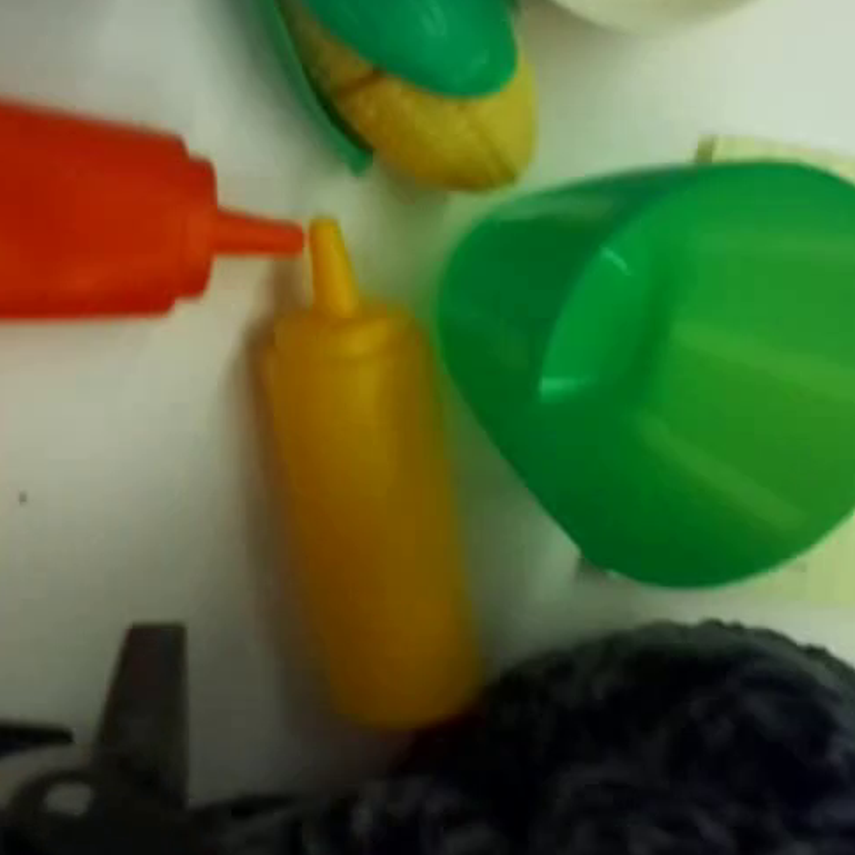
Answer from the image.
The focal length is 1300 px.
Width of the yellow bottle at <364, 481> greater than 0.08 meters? no
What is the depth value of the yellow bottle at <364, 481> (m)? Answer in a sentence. Looking through the camera, the yellow bottle at <364, 481> is about 0.269 meters away.
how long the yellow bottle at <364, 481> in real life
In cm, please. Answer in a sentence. The length of the yellow bottle at <364, 481> is about 11.3 centimeters.
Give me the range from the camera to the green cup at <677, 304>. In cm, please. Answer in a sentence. Looking through the camera, the green cup at <677, 304> is about 25.6 centimeters away.
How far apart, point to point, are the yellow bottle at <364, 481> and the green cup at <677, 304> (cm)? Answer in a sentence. A string stretched from the yellow bottle at <364, 481> to the green cup at <677, 304> would measure 7.1 centimeters.
